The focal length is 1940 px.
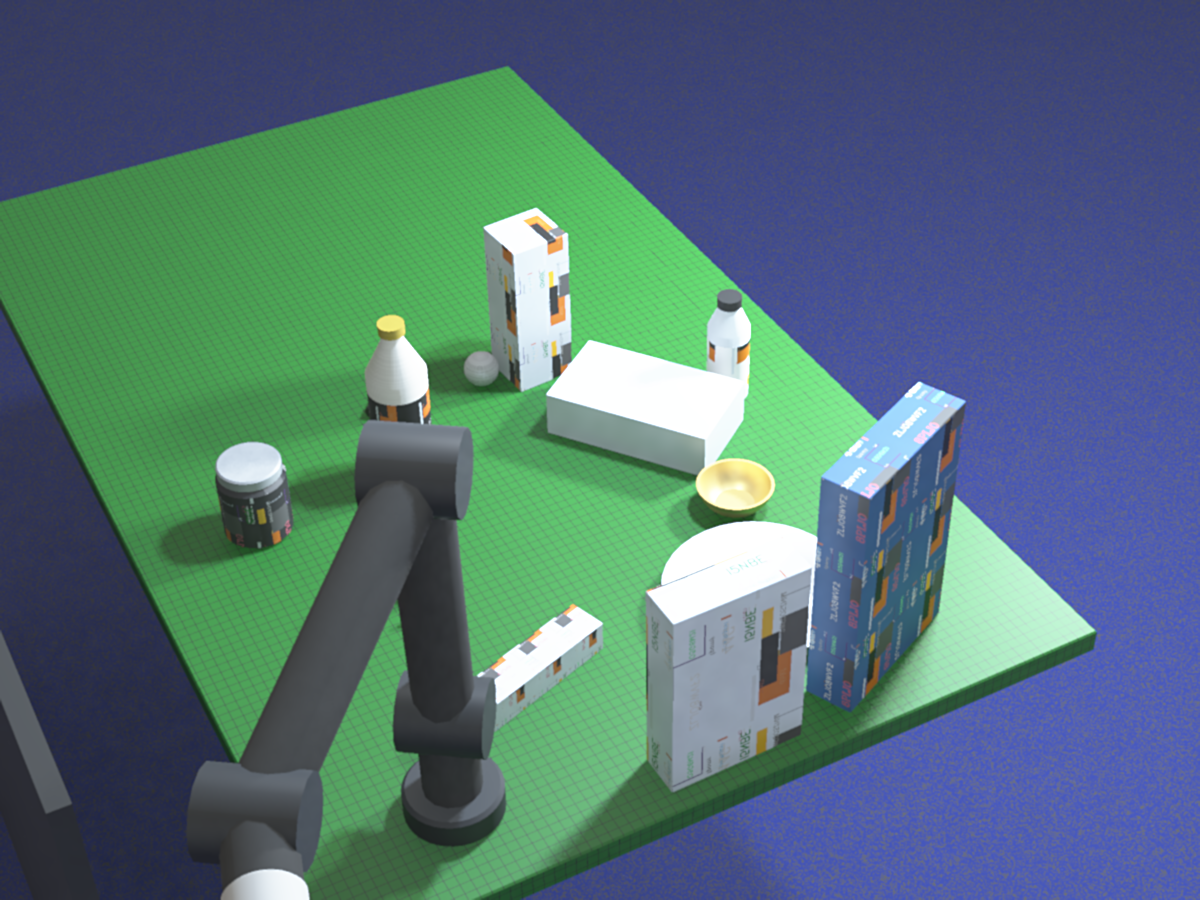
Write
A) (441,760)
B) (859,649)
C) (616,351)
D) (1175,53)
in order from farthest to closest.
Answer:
(1175,53), (616,351), (859,649), (441,760)

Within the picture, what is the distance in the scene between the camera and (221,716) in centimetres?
198.7

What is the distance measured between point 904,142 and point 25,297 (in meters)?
2.37

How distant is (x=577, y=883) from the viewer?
2.80 m

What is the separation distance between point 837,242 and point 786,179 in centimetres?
26.8

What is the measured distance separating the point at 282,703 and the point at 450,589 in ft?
0.76

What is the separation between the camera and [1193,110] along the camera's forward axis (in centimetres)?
447.5

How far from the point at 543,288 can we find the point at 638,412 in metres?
0.20

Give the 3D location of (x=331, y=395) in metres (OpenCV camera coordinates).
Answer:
(-0.332, -0.067, 2.399)

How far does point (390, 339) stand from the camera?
2136 mm

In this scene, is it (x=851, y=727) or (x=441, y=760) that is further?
(x=851, y=727)

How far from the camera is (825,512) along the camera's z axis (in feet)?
6.03

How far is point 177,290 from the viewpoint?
258.2 cm

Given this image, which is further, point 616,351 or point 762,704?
point 616,351

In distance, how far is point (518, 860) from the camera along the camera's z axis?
1837mm

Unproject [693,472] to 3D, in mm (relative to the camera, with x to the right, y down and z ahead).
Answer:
(109, 26, 2268)

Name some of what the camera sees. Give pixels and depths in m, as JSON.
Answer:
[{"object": "bowl", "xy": [735, 487], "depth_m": 2.242}]

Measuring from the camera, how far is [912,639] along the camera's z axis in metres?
2.05
